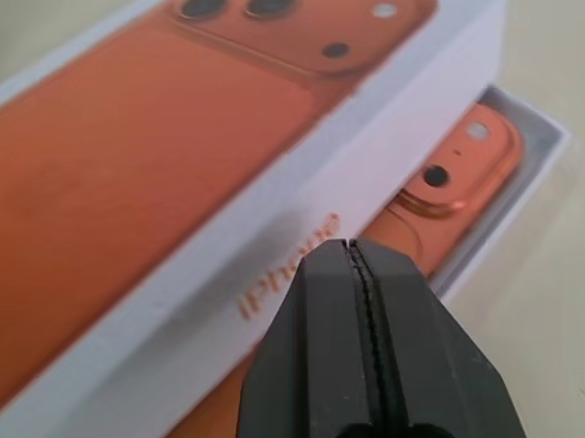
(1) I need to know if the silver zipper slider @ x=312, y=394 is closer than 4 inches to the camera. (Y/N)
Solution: I can't see the silver zipper slider here.
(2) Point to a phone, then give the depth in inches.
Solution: x=460, y=173, 5.7 inches
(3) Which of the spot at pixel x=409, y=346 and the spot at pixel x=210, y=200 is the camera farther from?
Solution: the spot at pixel x=210, y=200
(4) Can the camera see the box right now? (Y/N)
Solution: Y
